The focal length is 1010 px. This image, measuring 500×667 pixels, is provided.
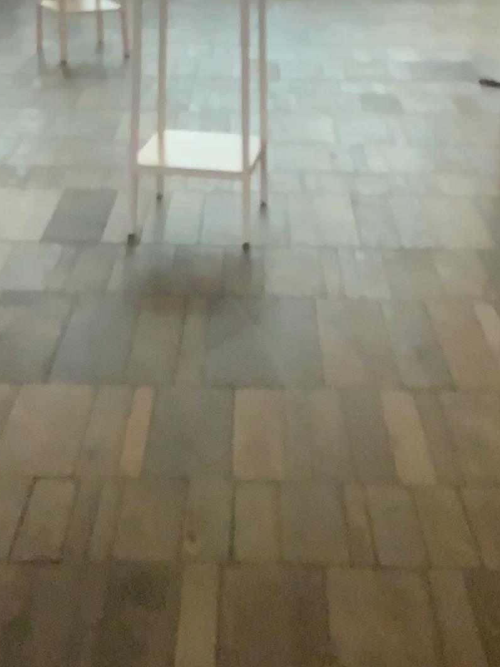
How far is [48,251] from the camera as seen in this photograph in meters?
3.75

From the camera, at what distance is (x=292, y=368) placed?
3040mm

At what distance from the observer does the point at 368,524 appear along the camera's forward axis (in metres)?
2.39

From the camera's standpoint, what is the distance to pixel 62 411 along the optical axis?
280cm

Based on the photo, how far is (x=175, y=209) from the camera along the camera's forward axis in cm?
412

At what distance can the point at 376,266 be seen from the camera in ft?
12.2

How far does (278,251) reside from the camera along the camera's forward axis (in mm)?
3796

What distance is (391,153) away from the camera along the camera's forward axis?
15.9ft

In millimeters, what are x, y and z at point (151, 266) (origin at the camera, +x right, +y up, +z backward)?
(-357, 245, -3659)

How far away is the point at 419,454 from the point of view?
265cm

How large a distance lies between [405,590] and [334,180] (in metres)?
2.61

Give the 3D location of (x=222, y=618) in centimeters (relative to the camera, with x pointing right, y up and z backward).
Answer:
(-6, -58, -211)

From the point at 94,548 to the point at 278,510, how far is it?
1.45 feet

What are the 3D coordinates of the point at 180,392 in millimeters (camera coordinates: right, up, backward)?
(-201, -169, -2909)
